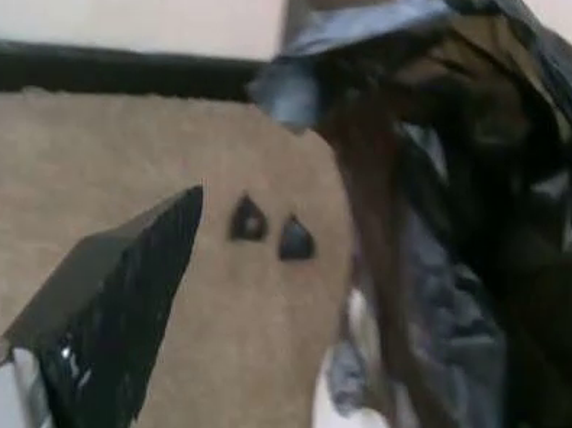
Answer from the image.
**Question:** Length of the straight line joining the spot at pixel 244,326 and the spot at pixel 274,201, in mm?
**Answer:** 126 millimeters

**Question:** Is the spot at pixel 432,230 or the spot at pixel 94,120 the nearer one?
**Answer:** the spot at pixel 432,230

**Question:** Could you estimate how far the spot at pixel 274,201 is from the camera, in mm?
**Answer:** 575 millimeters

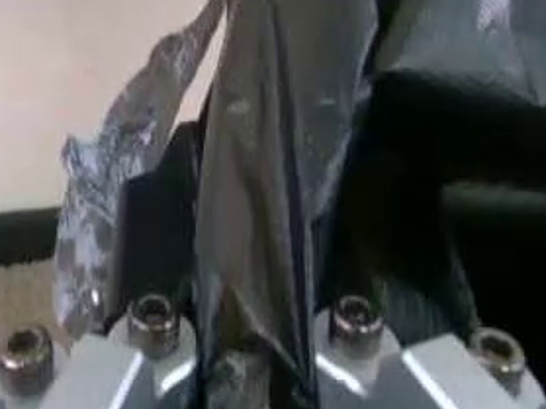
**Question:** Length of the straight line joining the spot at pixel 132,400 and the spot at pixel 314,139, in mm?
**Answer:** 42 millimeters

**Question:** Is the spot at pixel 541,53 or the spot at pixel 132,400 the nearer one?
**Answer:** the spot at pixel 132,400

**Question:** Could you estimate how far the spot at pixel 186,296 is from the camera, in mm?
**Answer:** 101 millimeters

